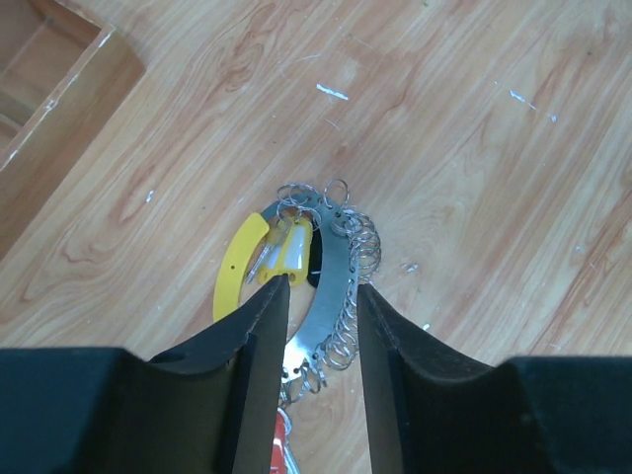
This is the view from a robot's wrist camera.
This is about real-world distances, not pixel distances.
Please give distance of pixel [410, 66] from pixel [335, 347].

They're about 21.9 centimetres apart.

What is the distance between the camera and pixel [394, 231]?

About 27.8 centimetres.

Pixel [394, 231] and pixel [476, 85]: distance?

Looks like 13.3 centimetres.

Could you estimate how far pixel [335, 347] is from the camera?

Estimated at 26.5 centimetres.

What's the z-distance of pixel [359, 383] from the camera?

Roughly 26.1 centimetres.

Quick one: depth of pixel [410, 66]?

Around 29.8 centimetres.

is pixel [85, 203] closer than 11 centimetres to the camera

no

